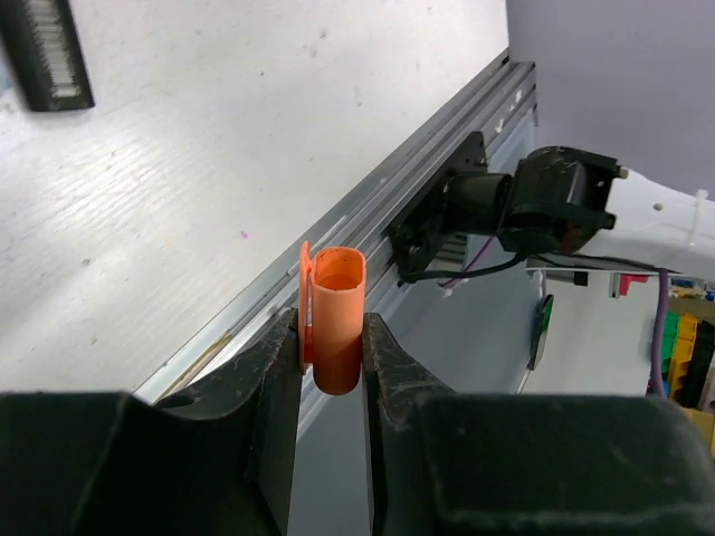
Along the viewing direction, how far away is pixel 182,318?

24 centimetres

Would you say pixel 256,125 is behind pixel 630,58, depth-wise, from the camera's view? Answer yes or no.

no

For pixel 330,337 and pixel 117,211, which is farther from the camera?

pixel 117,211

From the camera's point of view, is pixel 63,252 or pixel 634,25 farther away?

pixel 634,25

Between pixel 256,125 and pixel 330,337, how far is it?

18 centimetres

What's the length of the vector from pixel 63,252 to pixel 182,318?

7 centimetres

